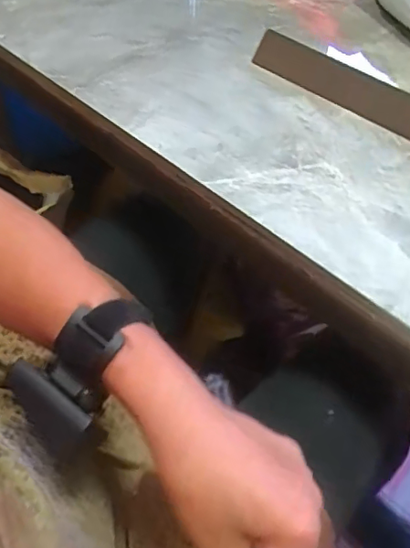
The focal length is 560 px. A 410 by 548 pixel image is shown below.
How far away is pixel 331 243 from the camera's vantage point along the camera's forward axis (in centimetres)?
41.7

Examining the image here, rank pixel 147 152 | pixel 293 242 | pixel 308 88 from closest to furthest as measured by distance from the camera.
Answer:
pixel 293 242, pixel 147 152, pixel 308 88

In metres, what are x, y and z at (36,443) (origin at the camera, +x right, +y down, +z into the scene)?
(-0.131, 0.129, 0.457)

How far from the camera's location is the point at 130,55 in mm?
537

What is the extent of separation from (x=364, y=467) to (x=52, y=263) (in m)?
0.348

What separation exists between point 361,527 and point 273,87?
81.8 centimetres

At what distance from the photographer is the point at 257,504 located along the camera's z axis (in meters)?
0.313

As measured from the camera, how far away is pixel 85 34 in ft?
1.856

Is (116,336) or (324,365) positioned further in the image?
(324,365)

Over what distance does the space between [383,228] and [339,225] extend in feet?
0.116

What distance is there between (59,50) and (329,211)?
31.8 centimetres

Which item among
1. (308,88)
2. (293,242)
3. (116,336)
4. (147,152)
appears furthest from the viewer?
(308,88)

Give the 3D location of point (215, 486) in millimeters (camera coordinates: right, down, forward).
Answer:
(6, 111, 314)

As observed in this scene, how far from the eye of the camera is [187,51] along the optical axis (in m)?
0.546

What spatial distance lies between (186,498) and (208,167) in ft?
0.822

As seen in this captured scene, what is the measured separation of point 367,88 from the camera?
19.34 inches

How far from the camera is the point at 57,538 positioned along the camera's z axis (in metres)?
0.369

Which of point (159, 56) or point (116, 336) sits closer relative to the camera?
point (116, 336)

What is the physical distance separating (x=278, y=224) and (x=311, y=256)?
0.036 metres

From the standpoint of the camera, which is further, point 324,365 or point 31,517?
point 324,365

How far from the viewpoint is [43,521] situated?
0.366 m

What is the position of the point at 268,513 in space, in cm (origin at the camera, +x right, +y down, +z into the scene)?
(3.4, 12.5, 31.2)

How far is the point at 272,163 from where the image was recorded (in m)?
0.459
